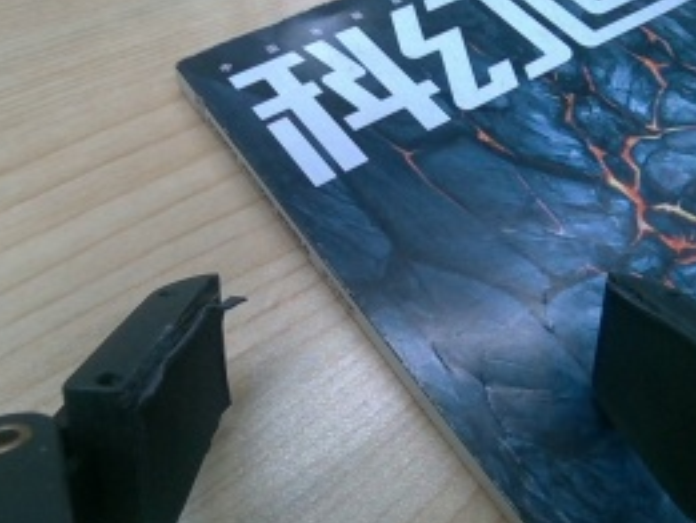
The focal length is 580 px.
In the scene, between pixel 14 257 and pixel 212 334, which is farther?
pixel 14 257

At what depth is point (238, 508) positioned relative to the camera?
0.101 m

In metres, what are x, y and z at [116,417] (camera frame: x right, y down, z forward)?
(-0.024, 0.016, 0.060)

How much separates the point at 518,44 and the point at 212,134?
85mm

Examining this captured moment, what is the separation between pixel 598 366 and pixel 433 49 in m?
0.094

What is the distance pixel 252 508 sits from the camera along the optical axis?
10.1 cm

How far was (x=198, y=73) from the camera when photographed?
0.482 feet

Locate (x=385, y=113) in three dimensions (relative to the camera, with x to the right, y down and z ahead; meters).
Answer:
(0.009, -0.036, 0.142)

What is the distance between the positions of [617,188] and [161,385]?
111 millimetres

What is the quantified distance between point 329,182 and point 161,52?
0.070 metres

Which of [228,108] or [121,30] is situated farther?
[121,30]

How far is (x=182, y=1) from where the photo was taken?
174 mm

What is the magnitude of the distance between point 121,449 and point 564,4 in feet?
0.541

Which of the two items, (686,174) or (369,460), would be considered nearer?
(369,460)

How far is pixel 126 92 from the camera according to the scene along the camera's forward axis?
153 millimetres

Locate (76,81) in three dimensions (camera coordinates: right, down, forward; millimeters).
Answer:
(-72, -48, 155)

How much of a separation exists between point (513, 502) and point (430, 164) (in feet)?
0.244

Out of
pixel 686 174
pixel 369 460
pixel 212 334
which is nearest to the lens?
pixel 212 334

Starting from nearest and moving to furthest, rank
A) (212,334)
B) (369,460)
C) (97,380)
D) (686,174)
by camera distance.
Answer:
(97,380) < (212,334) < (369,460) < (686,174)

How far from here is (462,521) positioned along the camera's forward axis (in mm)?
101

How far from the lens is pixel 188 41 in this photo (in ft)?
0.540

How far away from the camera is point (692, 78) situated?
0.153m

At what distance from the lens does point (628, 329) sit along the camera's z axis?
0.085 m
